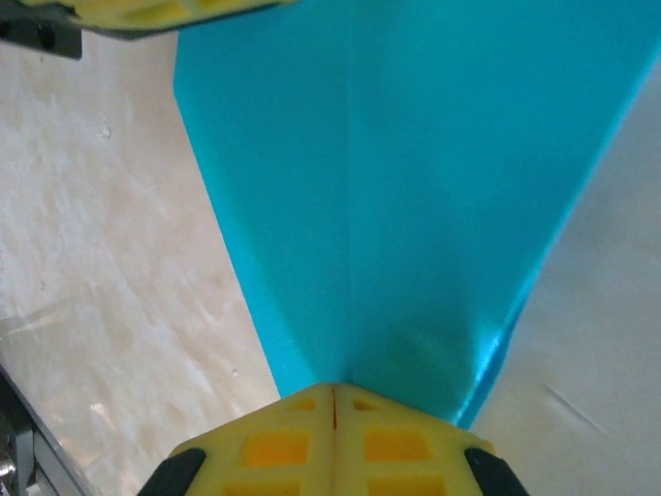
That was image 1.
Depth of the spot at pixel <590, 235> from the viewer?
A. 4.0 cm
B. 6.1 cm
B
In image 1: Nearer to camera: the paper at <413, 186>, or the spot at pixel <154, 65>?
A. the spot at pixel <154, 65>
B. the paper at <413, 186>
B
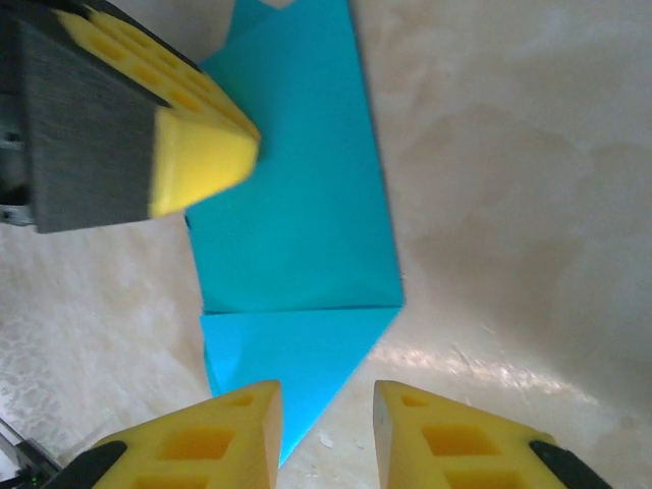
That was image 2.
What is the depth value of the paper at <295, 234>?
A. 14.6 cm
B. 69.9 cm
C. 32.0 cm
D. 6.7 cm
A
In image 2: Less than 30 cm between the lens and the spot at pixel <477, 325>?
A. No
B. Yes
B
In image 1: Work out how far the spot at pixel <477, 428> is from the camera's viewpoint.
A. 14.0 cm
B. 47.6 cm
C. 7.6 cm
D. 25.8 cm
C
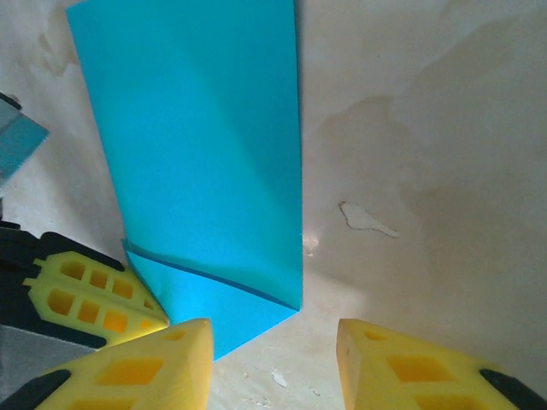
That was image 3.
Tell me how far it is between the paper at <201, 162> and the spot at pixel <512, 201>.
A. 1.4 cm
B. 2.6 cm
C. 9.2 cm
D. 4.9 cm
C
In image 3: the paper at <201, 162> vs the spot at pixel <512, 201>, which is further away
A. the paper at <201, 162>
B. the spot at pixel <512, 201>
A
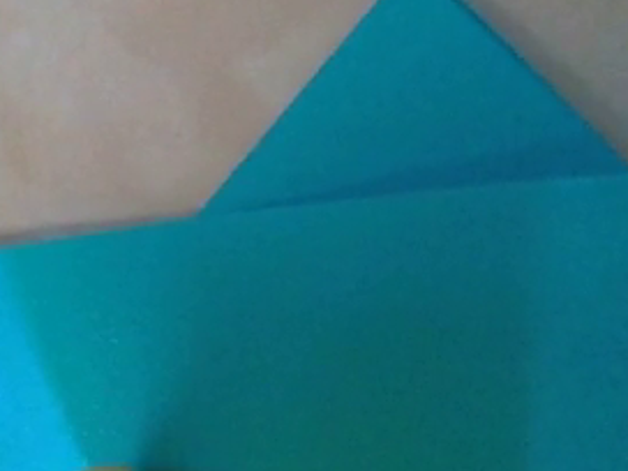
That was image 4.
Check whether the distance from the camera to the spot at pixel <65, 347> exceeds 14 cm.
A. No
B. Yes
A
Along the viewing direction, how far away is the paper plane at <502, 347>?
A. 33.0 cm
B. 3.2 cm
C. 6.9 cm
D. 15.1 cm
C
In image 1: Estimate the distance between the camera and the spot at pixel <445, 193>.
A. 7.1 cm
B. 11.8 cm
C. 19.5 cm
A
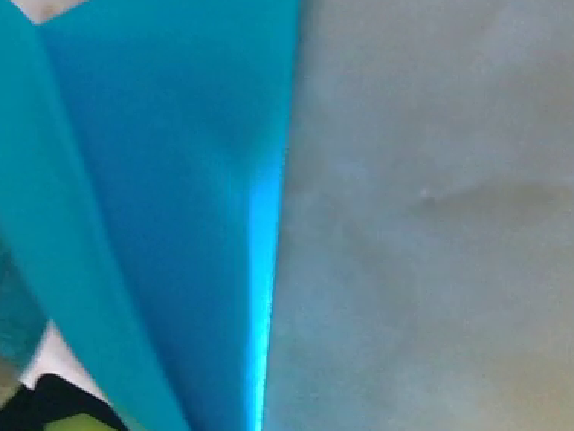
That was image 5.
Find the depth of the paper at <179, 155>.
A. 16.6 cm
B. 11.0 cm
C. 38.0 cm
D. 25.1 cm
B
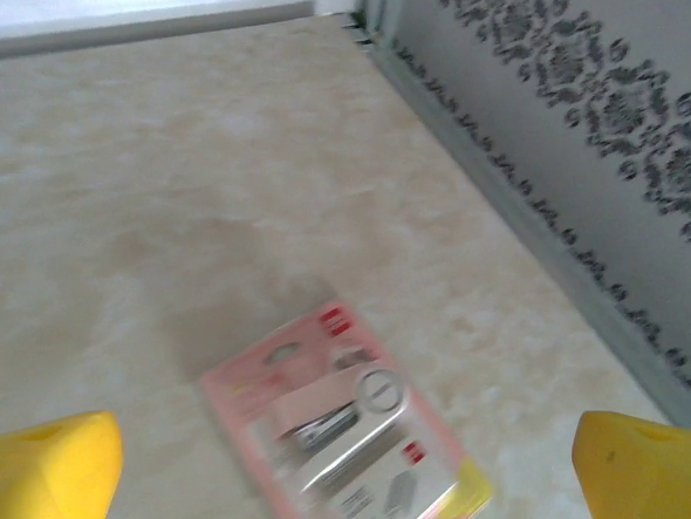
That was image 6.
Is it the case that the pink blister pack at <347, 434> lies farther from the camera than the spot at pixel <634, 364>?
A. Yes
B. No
B
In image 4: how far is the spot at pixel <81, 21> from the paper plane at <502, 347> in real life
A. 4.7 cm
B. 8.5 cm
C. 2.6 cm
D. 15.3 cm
A
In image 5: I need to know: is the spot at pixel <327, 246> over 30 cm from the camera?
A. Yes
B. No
B
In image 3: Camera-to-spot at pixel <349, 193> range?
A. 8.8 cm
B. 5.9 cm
A
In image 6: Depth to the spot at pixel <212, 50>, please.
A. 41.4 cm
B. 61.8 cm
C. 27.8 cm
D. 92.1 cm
A
